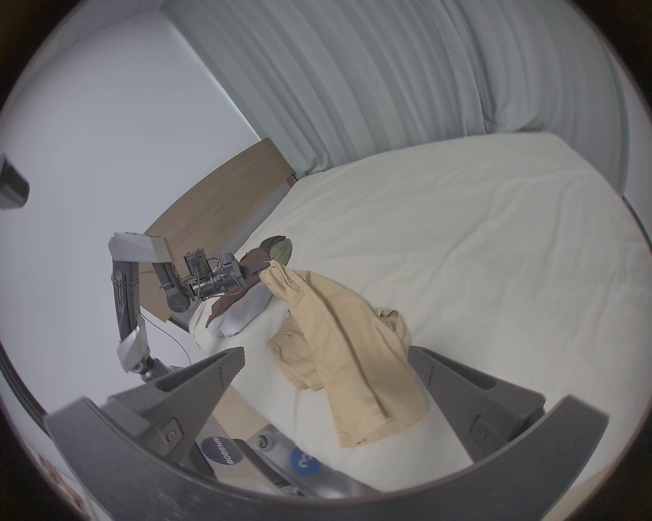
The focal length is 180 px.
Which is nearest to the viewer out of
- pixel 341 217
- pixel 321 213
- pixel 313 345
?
pixel 313 345

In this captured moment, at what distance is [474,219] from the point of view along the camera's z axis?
1.270 ft

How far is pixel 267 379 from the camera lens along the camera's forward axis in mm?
391

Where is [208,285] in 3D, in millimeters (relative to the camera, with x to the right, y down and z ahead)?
(-299, 63, 398)

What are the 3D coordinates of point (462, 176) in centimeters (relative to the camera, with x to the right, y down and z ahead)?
(51.7, -31.6, 52.0)

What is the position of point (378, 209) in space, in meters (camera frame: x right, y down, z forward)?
(0.198, -0.190, 0.631)

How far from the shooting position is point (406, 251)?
440 millimetres

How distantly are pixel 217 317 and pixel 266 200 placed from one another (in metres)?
0.984

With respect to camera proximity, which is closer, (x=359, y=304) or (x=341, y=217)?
(x=359, y=304)

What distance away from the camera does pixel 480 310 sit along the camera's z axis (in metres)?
0.257

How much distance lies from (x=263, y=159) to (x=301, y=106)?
498 millimetres

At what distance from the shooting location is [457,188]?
0.496m

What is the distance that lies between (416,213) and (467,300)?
1.077 feet

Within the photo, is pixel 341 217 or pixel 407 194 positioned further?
pixel 341 217

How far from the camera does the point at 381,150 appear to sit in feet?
3.563

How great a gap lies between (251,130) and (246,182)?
559 mm

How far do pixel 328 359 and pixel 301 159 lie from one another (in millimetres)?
1459

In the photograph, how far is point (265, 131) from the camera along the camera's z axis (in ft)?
3.945

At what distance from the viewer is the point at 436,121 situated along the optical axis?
783mm

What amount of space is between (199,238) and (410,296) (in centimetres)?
111.4

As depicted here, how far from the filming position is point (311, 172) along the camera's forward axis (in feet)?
4.635

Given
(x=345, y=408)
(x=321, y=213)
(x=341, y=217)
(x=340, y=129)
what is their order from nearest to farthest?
(x=345, y=408), (x=341, y=217), (x=321, y=213), (x=340, y=129)

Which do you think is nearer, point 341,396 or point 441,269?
point 341,396
